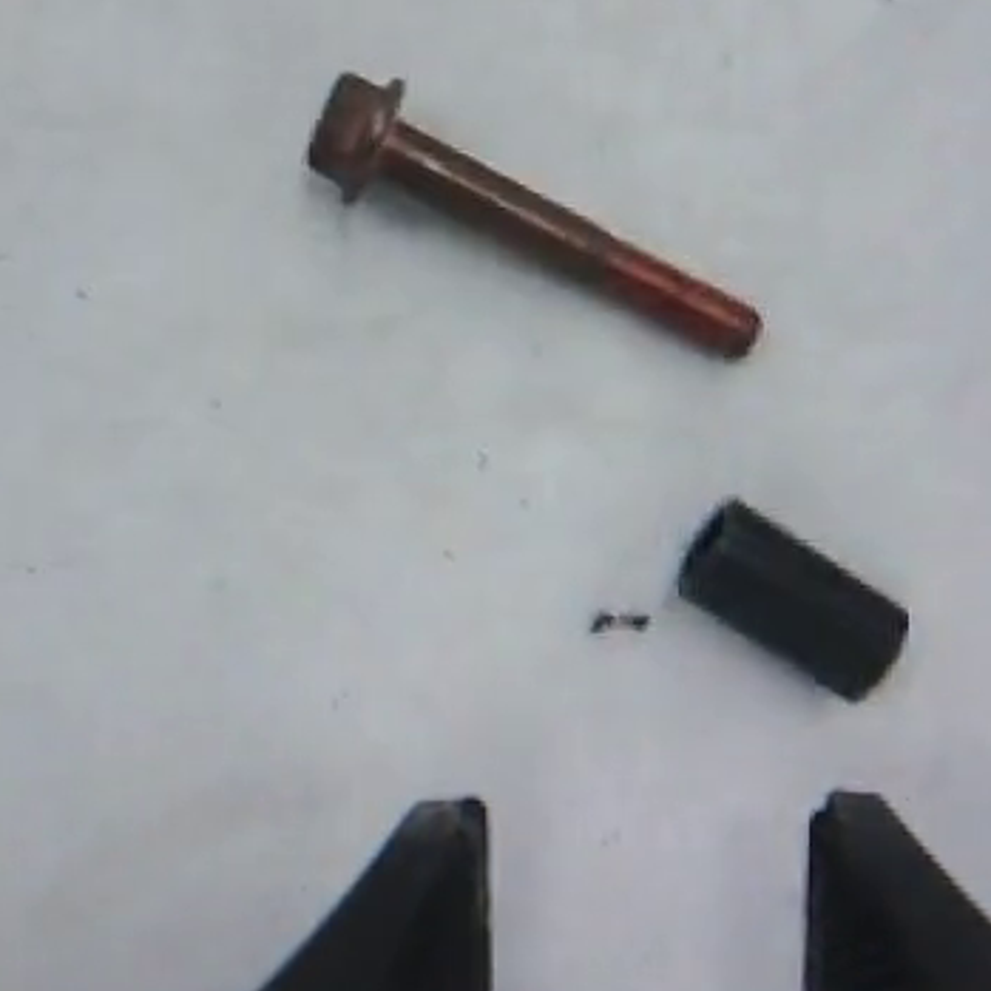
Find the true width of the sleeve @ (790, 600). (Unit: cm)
2 cm
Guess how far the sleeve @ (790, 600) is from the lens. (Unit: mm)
217 mm
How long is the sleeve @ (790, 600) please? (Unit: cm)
4 cm
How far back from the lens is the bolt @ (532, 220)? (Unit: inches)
8 in
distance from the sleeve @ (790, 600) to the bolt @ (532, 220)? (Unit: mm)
71 mm
